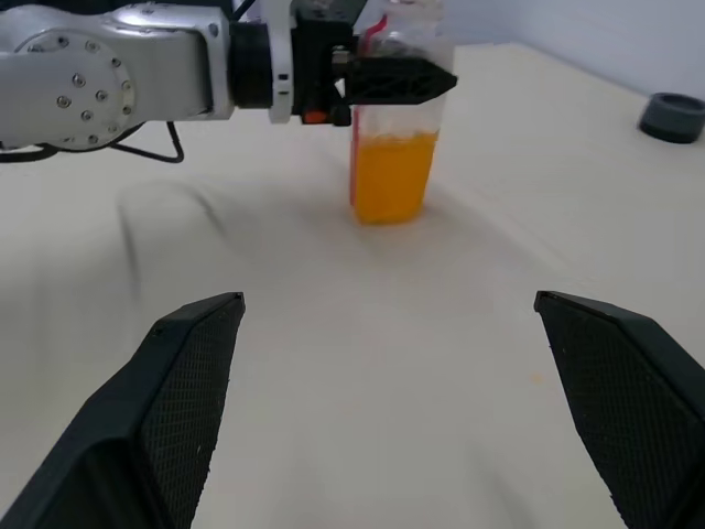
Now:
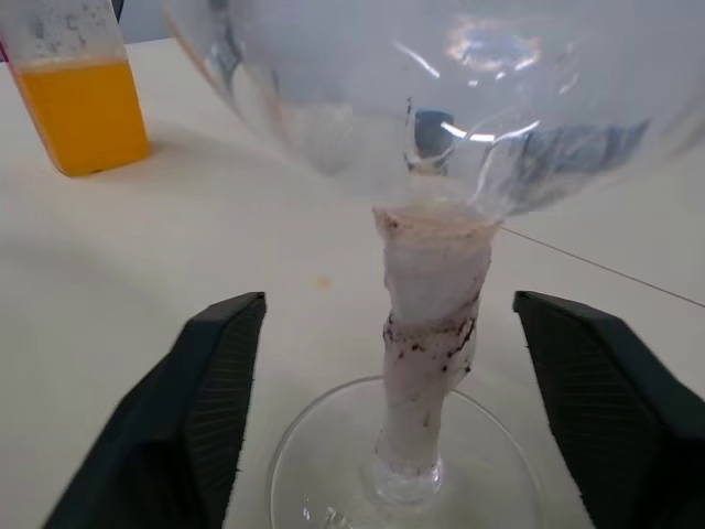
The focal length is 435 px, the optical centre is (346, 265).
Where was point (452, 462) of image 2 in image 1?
out of view
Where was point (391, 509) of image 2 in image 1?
out of view
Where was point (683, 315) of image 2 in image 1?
out of view
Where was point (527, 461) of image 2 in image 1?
out of view
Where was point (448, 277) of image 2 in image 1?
out of view
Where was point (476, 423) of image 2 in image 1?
out of view
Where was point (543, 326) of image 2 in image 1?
on the gripper
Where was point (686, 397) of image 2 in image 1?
on the gripper
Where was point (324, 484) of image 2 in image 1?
out of view
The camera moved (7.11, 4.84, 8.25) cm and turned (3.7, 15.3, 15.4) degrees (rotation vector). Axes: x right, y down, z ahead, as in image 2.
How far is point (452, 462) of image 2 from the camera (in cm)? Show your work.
In image 1: out of view, so can't triangulate
Depth by eye ≈ 11.6 cm
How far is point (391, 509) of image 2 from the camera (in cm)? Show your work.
In image 1: out of view, so can't triangulate
Depth by eye ≈ 10.7 cm
